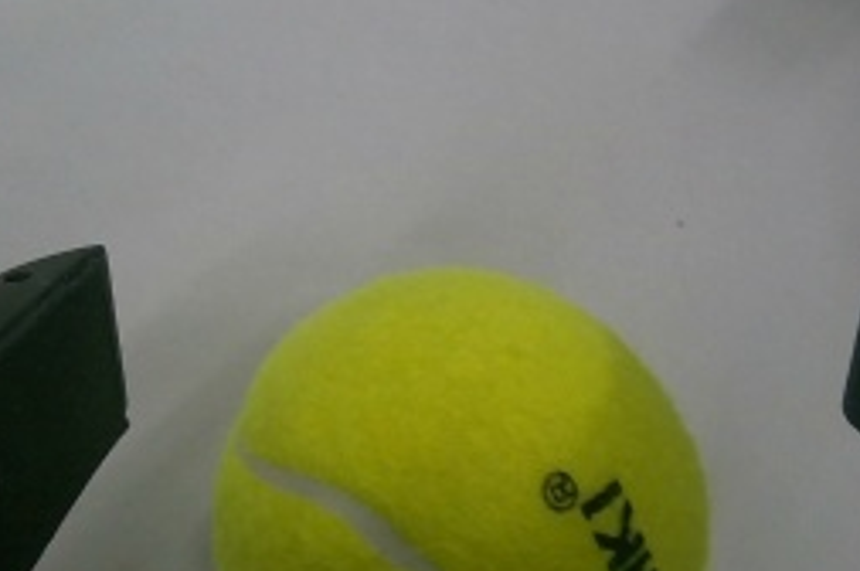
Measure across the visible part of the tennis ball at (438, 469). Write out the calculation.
Real size ≈ 5.8 cm
Opposite edges: (222, 469), (698, 469)
Apparent size = 698 - 222 = 476 px
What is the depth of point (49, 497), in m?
0.08
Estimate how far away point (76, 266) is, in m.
0.08
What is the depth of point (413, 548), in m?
0.07
